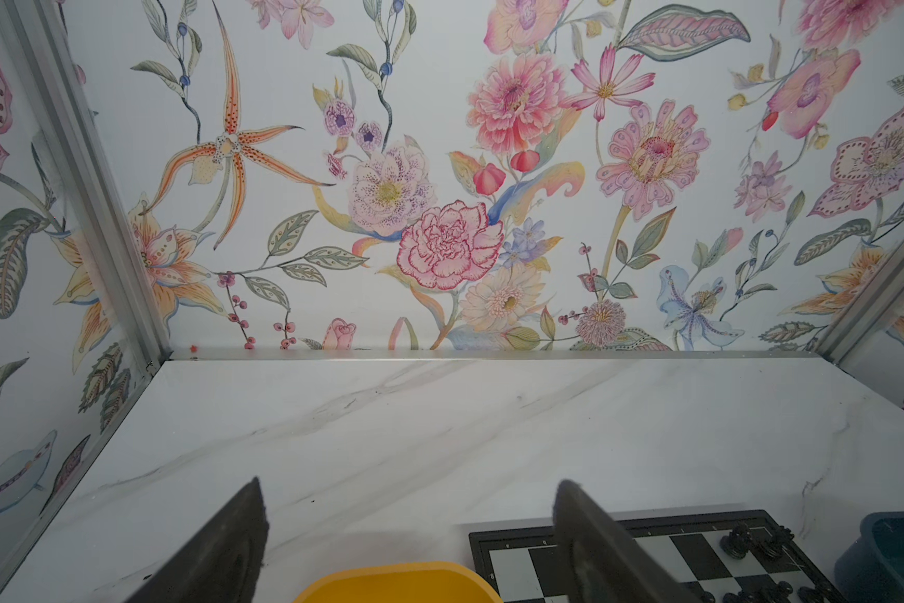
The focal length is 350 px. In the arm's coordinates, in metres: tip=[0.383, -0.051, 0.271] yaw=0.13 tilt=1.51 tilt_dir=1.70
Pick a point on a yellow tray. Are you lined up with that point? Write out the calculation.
Yellow tray: at (438, 592)
Going straight down, the gripper lands: below the picture
Offset right in the picture ≈ 0.039 m
Offset up in the picture ≈ 0.070 m
Picture right, in the arm's axes = (cos(yaw), sin(yaw)) = (cos(0.13), sin(0.13)) = (0.992, 0.130)
Picture up, in the arm's axes = (-sin(yaw), cos(yaw)) = (-0.130, 0.992)
Move = offset right * picture right + offset up * picture up = 0.039 * (0.992, 0.130) + 0.070 * (-0.130, 0.992) = (0.030, 0.075) m
Goal = tip + move = (0.383, -0.051) + (0.030, 0.075) = (0.413, 0.024) m
Distance to move = sqrt(0.030^2 + 0.075^2) = 0.081 m
Lined up (within 0.02 m)? 0.081 >= 0.02, so no
